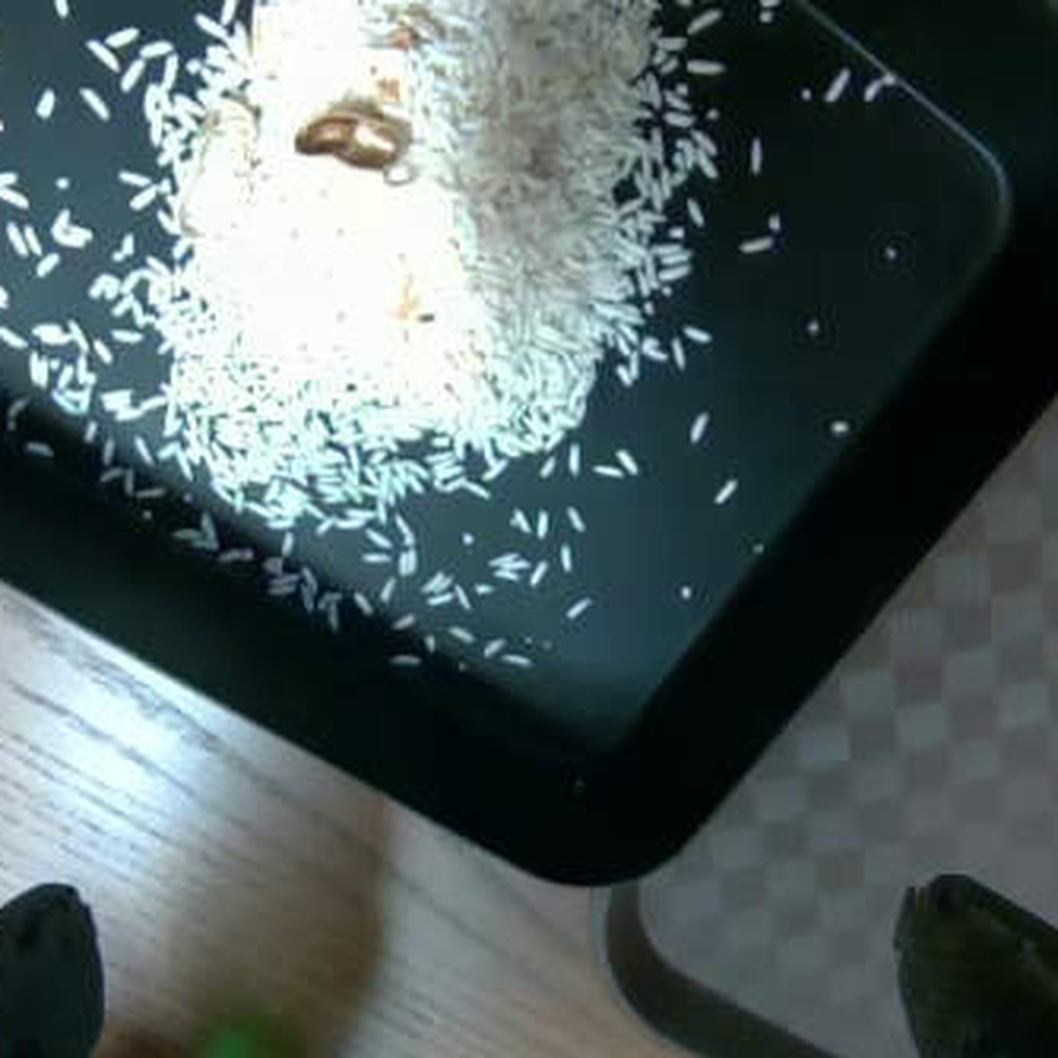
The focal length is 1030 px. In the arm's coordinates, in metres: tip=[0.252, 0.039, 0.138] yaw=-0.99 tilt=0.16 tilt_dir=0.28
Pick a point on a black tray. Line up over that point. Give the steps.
Black tray: at (980, 185)
Going straight down, the gripper lands at: (460, 526)
Offset right in the picture ≈ 0.110 m
Offset up in the picture ≈ 0.074 m
Picture right, in the arm's axes = (cos(yaw), sin(yaw)) = (cos(-0.99), sin(-0.99)) = (0.549, -0.836)
Picture up, in the arm's axes = (-sin(yaw), cos(yaw)) = (0.836, 0.549)
Move = offset right × picture right + offset up × picture up = 0.110 × (0.549, -0.836) + 0.074 × (0.836, 0.549) = (0.122, -0.051) m
Target = tip + move = (0.252, 0.039) + (0.122, -0.051) = (0.374, -0.012) m
Distance to move = √(0.122² + (-0.051)²) = 0.132 m
Lined up to begin with (within 0.02 m)? 0.132 ≥ 0.02, so no
